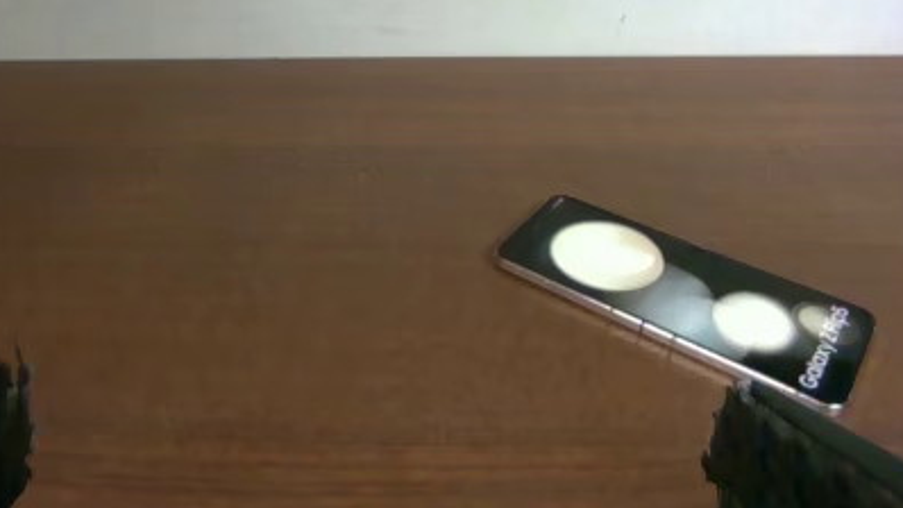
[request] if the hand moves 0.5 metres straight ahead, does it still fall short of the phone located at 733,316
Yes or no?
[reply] No
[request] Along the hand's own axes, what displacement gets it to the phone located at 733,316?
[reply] It's 165 millimetres to the right, 148 millimetres down and 206 millimetres forward in the gripper's frame.
